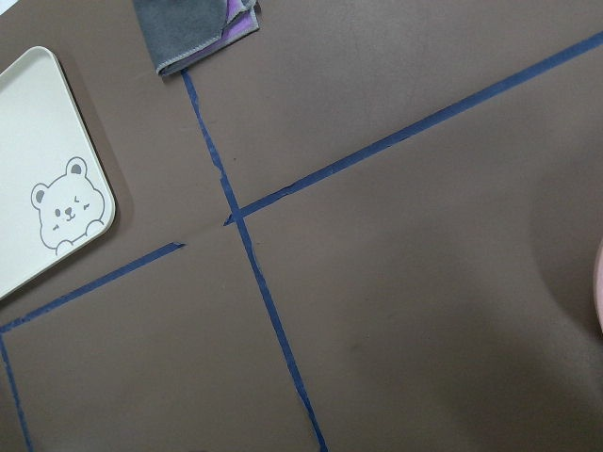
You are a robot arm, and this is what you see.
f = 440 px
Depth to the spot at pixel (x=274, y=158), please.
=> Around 17.9 inches.
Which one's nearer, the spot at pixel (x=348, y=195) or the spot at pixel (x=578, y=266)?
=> The spot at pixel (x=578, y=266) sits closer.
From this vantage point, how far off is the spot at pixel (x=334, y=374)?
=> Estimated at 16.9 inches.
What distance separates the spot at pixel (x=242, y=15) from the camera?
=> Roughly 18.3 inches.
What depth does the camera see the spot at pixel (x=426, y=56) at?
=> Maybe 16.0 inches.
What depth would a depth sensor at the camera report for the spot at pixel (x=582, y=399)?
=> Close to 14.1 inches.
